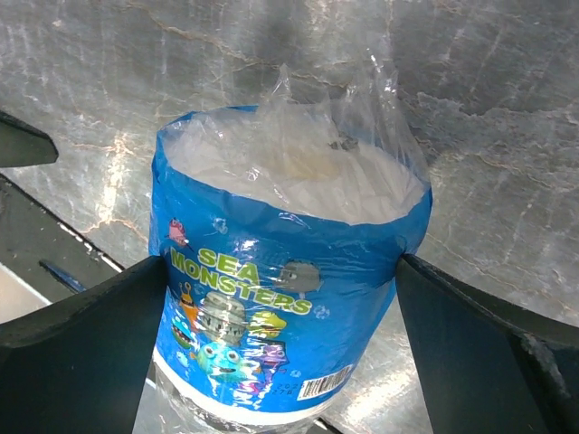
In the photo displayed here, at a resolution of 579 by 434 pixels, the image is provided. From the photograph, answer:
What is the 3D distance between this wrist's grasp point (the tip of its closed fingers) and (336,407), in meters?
0.212

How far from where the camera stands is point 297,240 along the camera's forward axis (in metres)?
0.117

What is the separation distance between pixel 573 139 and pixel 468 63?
5.5 cm

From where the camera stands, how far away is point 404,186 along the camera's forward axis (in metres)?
0.143

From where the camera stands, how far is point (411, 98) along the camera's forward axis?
0.183 m

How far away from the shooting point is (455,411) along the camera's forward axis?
0.099 m

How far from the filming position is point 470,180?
0.623 ft

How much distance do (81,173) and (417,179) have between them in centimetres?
25.4

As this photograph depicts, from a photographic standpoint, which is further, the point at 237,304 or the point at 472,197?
the point at 472,197

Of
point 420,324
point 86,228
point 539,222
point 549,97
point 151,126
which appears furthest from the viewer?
point 86,228

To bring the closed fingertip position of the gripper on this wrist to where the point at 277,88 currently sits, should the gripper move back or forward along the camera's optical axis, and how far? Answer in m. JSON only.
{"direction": "forward", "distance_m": 0.050}

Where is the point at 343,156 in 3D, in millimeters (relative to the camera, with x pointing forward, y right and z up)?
(140, 19, 21)

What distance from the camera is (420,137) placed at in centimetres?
19.0

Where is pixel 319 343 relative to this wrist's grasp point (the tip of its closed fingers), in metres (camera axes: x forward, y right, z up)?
(-0.012, 0.014, -0.027)

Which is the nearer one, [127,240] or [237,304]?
[237,304]

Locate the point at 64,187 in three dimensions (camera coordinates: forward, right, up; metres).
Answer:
(0.311, -0.182, 0.024)

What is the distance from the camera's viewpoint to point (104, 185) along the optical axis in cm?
29.2

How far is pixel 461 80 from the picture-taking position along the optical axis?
172mm

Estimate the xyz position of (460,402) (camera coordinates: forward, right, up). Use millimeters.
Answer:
(96, 42, -46)

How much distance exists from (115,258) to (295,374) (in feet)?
0.786

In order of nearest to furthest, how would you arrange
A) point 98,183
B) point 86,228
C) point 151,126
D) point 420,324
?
point 420,324 → point 151,126 → point 98,183 → point 86,228

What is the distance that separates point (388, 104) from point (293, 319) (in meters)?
0.114

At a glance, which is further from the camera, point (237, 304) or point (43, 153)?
point (43, 153)

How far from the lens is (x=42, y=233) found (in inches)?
13.80

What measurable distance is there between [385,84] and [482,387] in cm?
14.0

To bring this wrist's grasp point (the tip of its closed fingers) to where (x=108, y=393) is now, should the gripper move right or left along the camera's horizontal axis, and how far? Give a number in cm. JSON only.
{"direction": "left", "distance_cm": 4.3}
